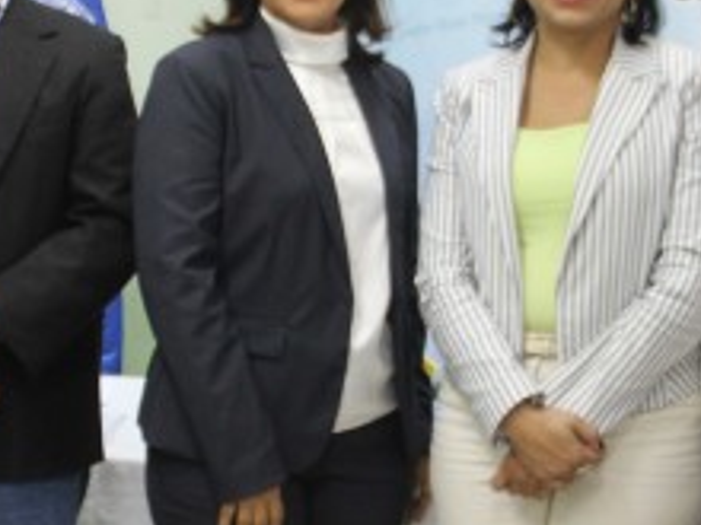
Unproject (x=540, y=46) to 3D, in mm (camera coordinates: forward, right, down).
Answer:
(1958, 255, -291)

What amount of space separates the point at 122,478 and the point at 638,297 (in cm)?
90

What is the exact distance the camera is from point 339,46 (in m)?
1.98

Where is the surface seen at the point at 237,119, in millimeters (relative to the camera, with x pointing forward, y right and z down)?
(1881, -148, -186)

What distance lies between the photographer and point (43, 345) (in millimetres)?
1858

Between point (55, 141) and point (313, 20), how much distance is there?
0.38 metres

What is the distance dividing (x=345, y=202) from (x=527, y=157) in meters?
0.24

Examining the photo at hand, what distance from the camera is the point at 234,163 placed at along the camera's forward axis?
1.87m

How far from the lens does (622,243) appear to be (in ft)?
5.92

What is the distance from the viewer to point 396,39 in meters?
3.95

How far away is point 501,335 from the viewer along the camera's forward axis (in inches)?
72.0

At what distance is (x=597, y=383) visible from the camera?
1.76 m

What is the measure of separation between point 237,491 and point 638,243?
595 mm

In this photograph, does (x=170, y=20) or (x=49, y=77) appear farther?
(x=170, y=20)

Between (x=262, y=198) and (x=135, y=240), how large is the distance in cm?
19

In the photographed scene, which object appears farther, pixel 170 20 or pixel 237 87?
pixel 170 20

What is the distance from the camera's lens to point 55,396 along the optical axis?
193cm

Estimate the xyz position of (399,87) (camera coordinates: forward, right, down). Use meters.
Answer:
(2.03, 0.07, -0.25)

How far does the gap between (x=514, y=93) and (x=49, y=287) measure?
66 cm

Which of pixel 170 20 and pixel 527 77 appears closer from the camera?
pixel 527 77

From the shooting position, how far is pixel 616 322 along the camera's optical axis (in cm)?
179
